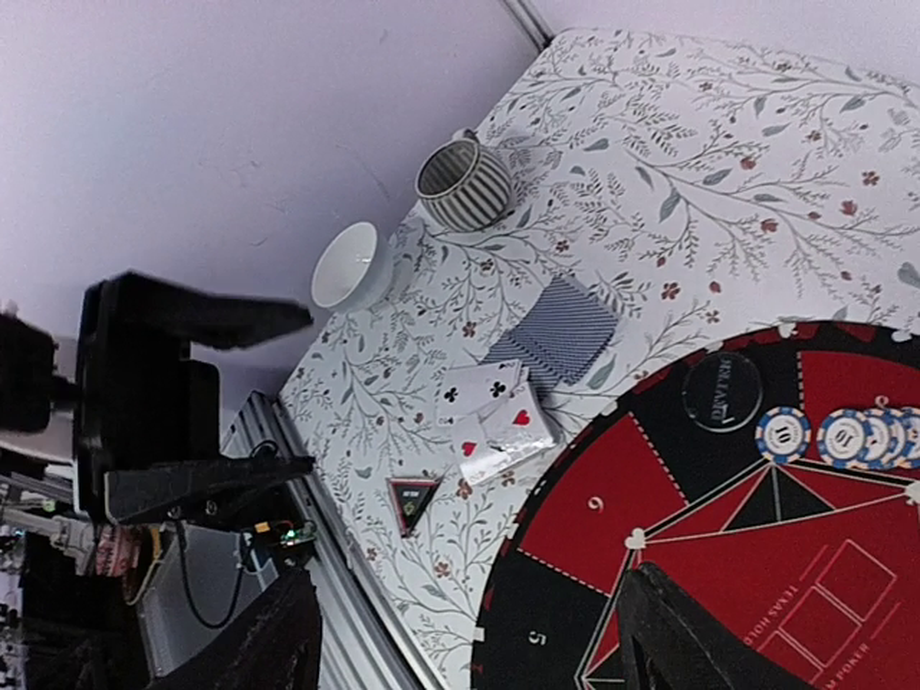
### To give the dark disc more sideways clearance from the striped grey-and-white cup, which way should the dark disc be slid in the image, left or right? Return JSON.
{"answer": "right"}

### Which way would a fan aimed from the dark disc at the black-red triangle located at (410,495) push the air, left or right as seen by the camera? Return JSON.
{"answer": "left"}

